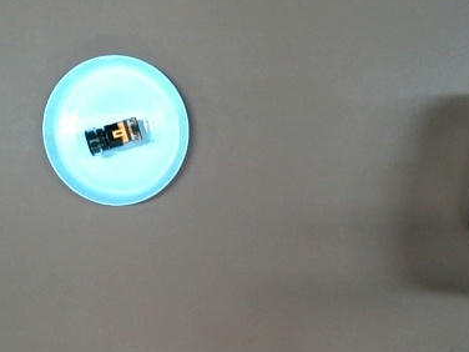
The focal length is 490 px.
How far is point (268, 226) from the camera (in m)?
0.639
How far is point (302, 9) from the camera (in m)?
0.592
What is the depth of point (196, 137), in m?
0.623
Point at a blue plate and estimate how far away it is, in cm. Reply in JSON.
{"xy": [111, 89], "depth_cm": 60.9}
